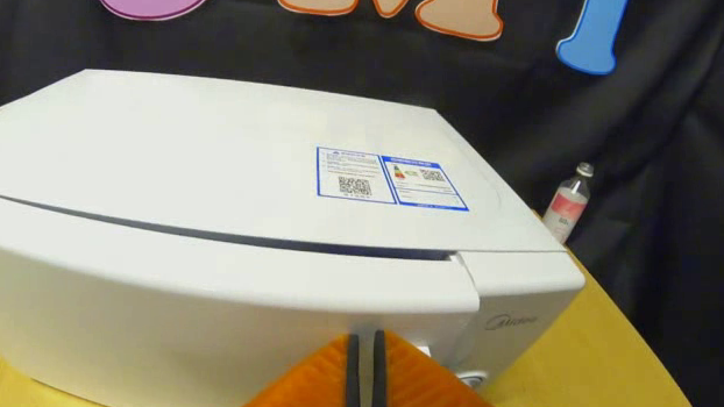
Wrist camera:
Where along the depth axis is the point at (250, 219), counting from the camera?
15.1 cm
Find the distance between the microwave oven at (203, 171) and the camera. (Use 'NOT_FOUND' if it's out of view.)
17.3 cm
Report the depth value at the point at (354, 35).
50.6 cm
